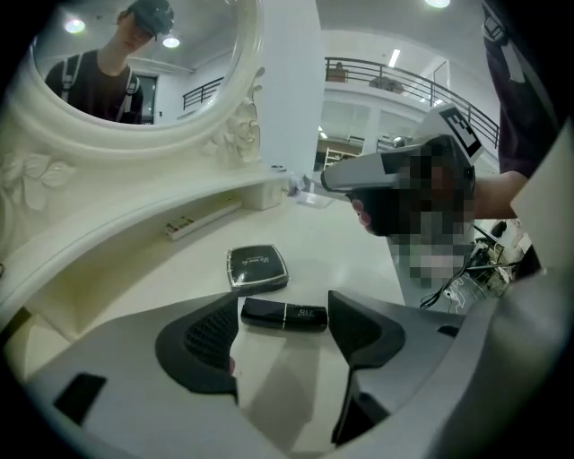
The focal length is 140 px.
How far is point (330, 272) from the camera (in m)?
0.18
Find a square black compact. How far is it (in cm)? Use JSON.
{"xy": [256, 268], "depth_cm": 14.7}
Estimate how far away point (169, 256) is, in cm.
16.2
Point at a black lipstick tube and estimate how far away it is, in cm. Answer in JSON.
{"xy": [287, 315], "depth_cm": 10.4}
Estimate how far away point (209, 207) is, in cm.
27.6
